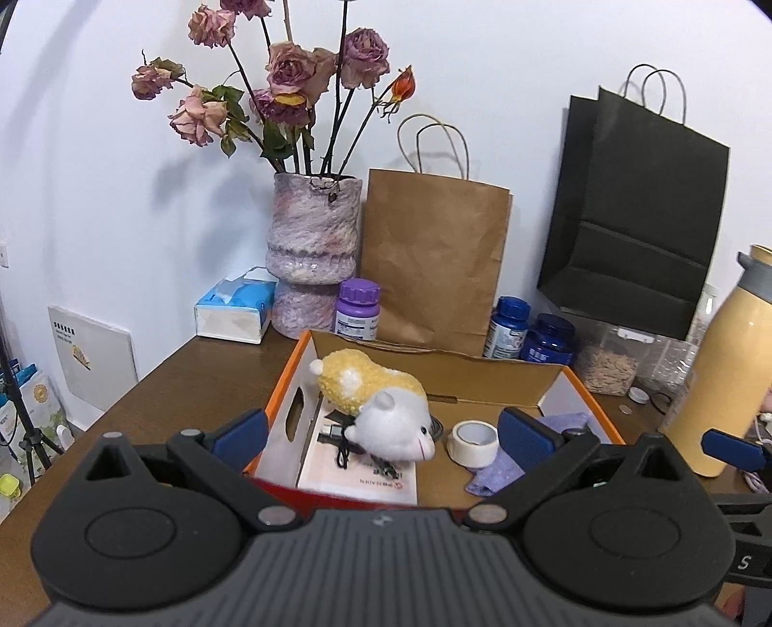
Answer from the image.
> In a depth map where nearer surfaces are rendered brighter, which of the plush toy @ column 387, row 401 or the mottled purple vase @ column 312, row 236 would appear darker?
A. the mottled purple vase
B. the plush toy
A
> In a depth map from this camera where larger values mean farther, would the mottled purple vase have a larger value than the plush toy?
A. yes
B. no
A
> Does the tissue box @ column 234, row 310 fall inside the left half of the frame?
A. yes
B. no
A
